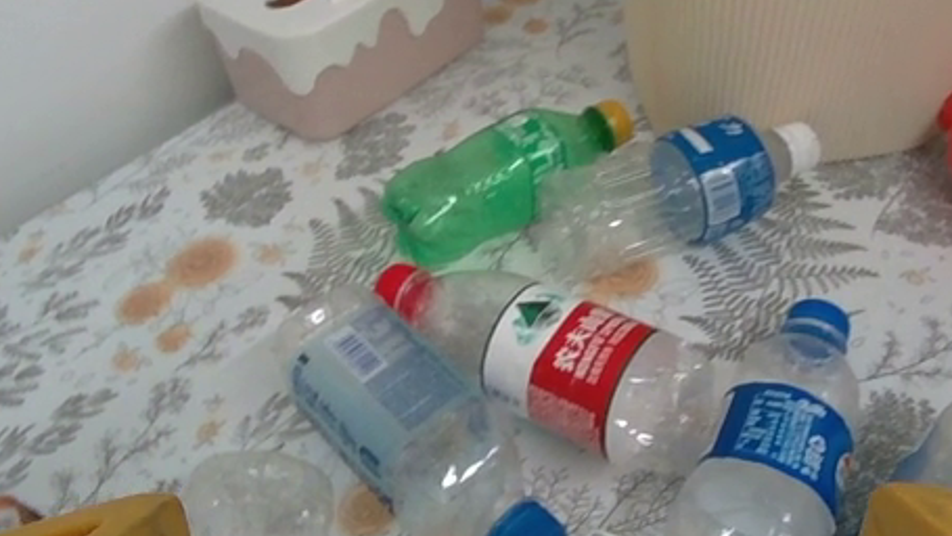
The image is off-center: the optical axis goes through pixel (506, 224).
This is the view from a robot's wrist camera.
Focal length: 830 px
Question: Please provide the x, y, z coordinates, in inches, of the green bottle in a frame centered at the closed fingertips of the gripper and aligned with the camera (x right, y down, z forward).
Answer: -1.0, -1.9, 14.2

